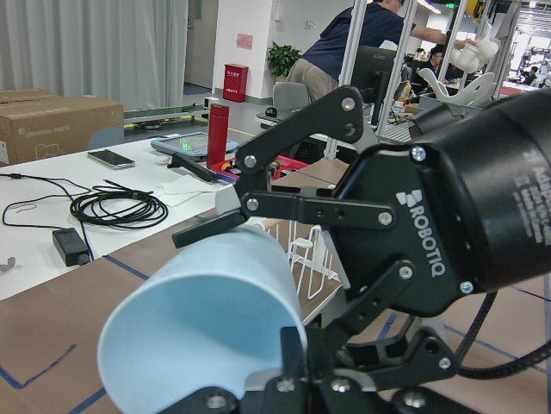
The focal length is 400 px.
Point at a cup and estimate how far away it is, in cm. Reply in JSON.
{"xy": [200, 327], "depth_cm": 19.3}
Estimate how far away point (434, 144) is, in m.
0.16
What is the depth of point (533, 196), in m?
0.14
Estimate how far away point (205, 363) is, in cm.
18.6
